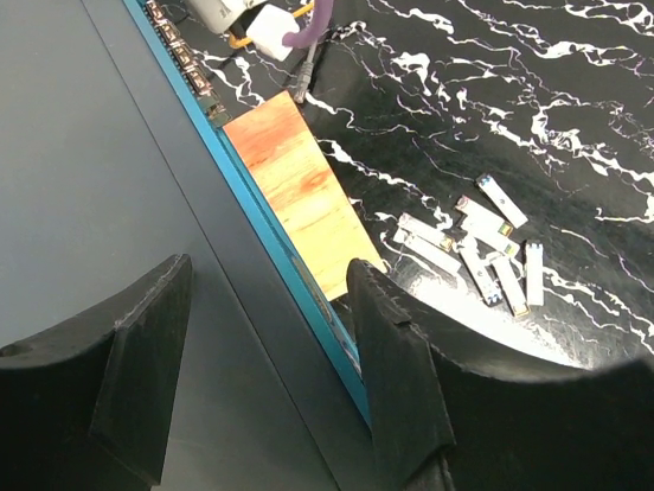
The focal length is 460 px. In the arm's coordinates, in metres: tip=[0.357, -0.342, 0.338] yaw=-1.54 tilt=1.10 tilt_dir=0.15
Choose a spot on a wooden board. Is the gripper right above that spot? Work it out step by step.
Wooden board: pixel (305, 195)
Going straight down, the gripper lands at: (274, 271)
Offset right in the image: about -0.040 m (measured parallel to the ground, though from here the point appears right of the landing spot)
Offset up in the image: about 0.106 m
Image right, in the arm's axes = (cos(yaw), sin(yaw)) = (cos(-1.54), sin(-1.54)) = (0.031, -1.000)
Image up, in the arm's axes = (-sin(yaw), cos(yaw)) = (1.000, 0.031)
Move = offset right * image right + offset up * image up = -0.040 * (0.031, -1.000) + 0.106 * (1.000, 0.031) = (0.105, 0.043) m
Target = tip + move = (0.357, -0.342) + (0.105, 0.043) = (0.462, -0.299) m
Distance to move = sqrt(0.105^2 + 0.043^2) = 0.113 m
Lined up (within 0.02 m)? 0.113 >= 0.02, so no
